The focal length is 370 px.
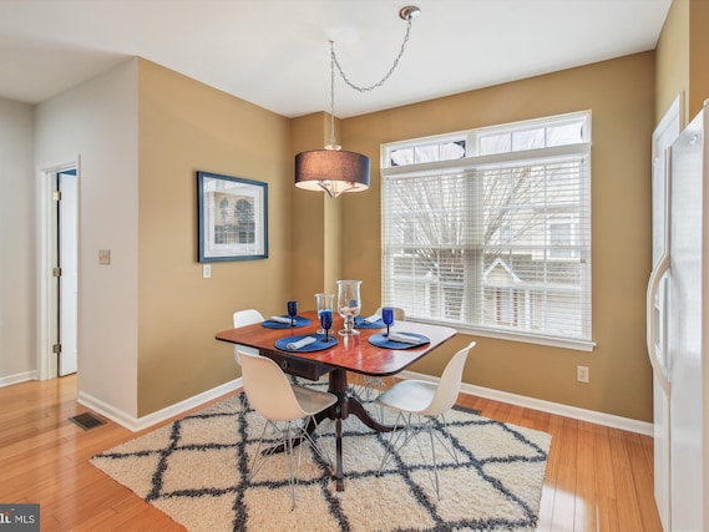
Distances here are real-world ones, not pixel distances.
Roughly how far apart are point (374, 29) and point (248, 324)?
2224 mm

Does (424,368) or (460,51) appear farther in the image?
(424,368)

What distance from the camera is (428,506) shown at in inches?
73.6

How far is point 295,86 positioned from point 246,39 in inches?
30.2

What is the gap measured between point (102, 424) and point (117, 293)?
3.19 ft

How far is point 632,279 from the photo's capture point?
2.61 m

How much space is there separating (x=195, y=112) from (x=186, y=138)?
0.25m

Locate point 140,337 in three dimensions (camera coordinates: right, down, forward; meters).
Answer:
(-1.57, 0.52, 2.70)

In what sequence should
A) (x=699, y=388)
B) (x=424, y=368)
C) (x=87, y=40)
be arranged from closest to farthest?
(x=699, y=388) < (x=87, y=40) < (x=424, y=368)

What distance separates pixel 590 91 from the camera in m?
2.76

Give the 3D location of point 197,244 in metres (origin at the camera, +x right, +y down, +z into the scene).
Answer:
(-1.31, -0.18, 3.08)

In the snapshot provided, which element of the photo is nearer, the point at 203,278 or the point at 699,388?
the point at 699,388

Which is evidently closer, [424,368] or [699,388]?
[699,388]

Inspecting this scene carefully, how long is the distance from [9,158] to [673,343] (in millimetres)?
5060

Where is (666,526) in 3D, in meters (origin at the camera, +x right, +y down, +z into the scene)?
(1.26, 1.06, 1.51)

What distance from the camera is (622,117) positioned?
264 centimetres

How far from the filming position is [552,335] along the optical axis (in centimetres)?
291

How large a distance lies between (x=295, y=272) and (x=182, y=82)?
200 centimetres

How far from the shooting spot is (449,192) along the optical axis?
133 inches

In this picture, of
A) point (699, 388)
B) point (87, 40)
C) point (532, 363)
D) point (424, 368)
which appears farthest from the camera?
point (424, 368)

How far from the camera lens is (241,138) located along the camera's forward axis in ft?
11.3

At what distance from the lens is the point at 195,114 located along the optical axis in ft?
10.0

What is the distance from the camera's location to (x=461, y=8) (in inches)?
84.3
